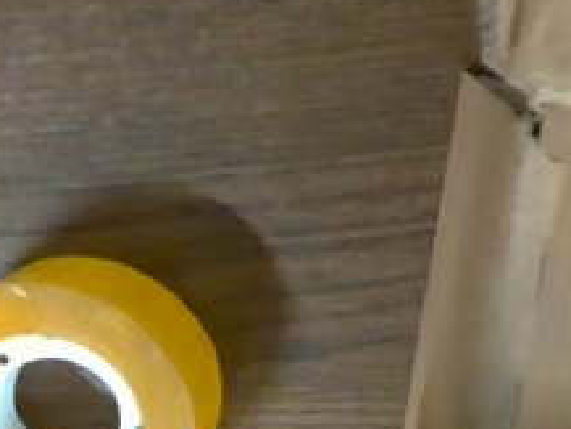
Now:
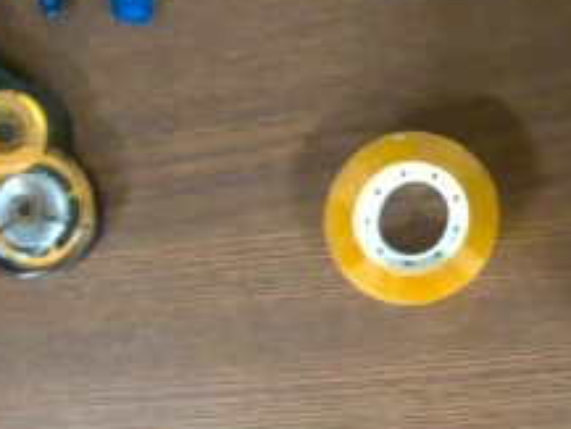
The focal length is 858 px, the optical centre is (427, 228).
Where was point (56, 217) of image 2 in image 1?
out of view
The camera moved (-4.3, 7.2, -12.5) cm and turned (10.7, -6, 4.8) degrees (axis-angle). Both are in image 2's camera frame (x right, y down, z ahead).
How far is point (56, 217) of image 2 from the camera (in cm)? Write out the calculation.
In image 1: out of view, so can't triangulate
Estimated depth ≈ 29.2 cm
